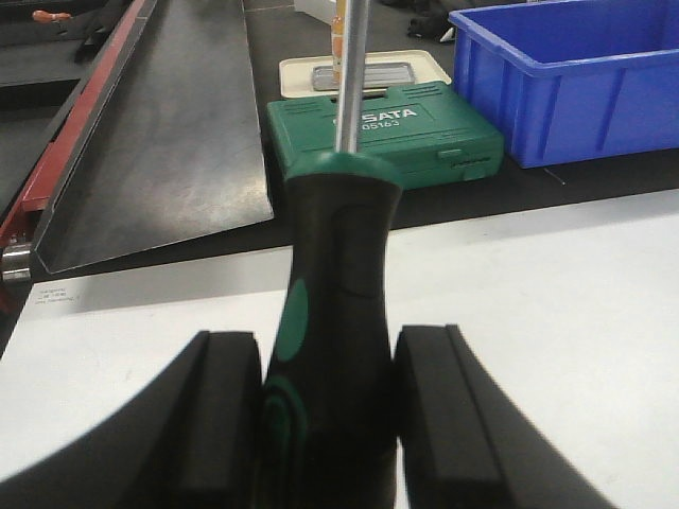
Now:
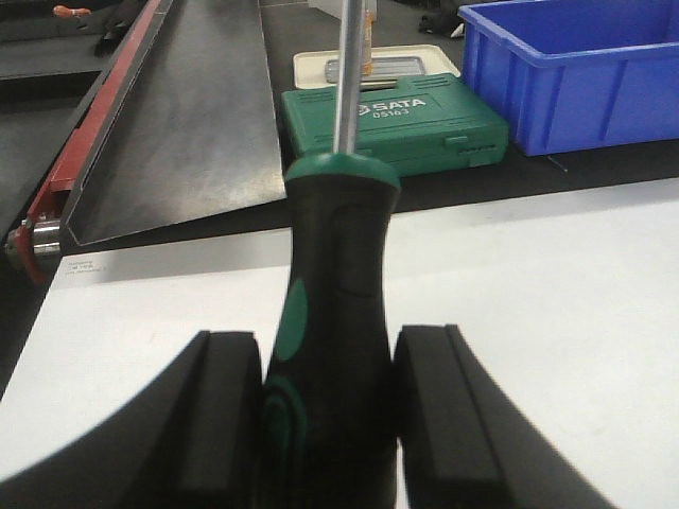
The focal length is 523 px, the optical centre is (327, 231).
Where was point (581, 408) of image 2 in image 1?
[590, 449]
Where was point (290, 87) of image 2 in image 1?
[275, 97]
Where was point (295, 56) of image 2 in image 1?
[281, 63]
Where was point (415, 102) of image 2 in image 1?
[406, 112]
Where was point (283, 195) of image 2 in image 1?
[269, 216]
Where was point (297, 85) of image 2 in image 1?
[283, 94]
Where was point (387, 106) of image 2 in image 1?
[377, 117]
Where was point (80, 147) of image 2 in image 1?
[54, 163]
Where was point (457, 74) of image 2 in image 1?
[448, 82]
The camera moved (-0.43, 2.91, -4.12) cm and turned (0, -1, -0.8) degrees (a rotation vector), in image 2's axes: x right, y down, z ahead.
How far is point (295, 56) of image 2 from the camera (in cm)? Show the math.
Same point in image 1: (281, 63)
Lens distortion: small
Without the rotation = (281, 63) rotated by (0, 1, 0.8) degrees = (293, 63)
Parallax in y = 63 - 56 = 7 px, too small to triangulate
Depth ≈ 134.5 cm
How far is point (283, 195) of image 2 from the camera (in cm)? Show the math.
Same point in image 1: (269, 216)
Lens distortion: small
Without the rotation = (269, 216) rotated by (0, 1, 0.8) degrees = (278, 215)
Parallax in y = 215 - 195 = 20 px
Pixels from centre = 215 - 231 = -16 px
Depth = (focal length · move down - pixels from centre · move ahead) / parallax = (523 · 2.91 - (-16) · (-4.12)) / 20 = (1521.93 - 65.92) / 20 = 1456.01 / 20 = 72.8 cm
